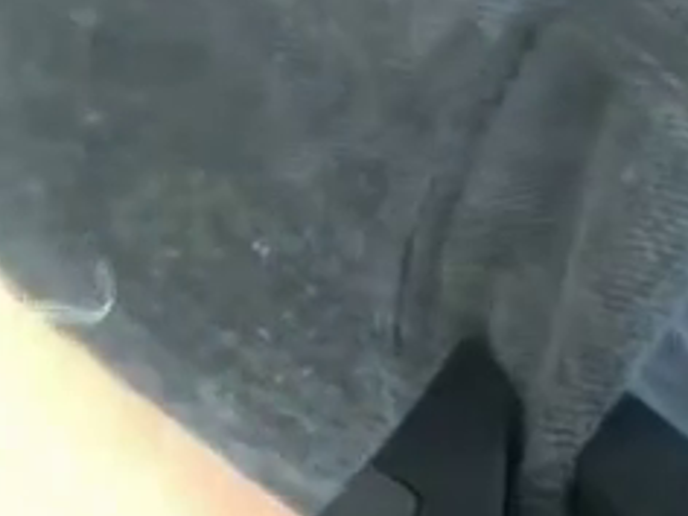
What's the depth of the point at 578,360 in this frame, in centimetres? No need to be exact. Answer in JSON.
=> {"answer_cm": 8}
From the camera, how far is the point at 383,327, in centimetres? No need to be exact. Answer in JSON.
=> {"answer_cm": 11}
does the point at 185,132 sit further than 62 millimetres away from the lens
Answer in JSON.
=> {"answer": true}
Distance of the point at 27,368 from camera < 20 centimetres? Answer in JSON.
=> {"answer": true}
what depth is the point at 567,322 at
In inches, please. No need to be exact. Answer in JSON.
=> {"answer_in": 3}
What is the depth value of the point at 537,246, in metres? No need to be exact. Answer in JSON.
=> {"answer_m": 0.10}
